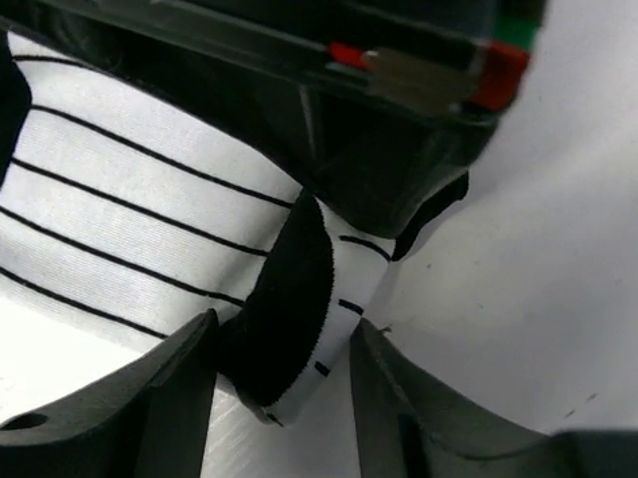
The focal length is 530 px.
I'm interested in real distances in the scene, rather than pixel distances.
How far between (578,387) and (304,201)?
9.1cm

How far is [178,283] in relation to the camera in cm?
15.9

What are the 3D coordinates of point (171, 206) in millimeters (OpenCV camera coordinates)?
(-45, -10, 160)

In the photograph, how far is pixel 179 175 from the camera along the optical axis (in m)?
0.160

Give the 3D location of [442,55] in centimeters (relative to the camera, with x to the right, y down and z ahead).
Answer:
(1.0, -1.6, 4.6)

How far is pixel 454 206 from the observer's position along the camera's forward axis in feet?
0.494

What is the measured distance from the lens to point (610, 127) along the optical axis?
14.6 centimetres

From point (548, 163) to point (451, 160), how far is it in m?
0.080

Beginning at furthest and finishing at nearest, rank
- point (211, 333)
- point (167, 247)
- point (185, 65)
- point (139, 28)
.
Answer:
point (167, 247) > point (211, 333) > point (185, 65) > point (139, 28)

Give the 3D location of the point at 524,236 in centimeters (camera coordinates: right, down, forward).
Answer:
(5.7, -0.1, 14.8)

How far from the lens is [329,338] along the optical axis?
13.2cm

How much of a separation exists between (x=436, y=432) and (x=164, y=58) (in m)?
0.072

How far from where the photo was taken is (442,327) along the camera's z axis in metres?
0.149

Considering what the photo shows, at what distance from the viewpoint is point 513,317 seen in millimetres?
147

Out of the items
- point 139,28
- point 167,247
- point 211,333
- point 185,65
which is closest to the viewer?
point 139,28

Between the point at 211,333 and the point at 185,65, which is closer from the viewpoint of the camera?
the point at 185,65

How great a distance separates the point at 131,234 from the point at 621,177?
0.466ft

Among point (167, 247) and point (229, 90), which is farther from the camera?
point (167, 247)

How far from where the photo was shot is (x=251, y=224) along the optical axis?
15.7 cm

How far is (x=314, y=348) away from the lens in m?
0.130

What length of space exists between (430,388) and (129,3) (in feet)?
0.244

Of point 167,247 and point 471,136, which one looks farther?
point 167,247
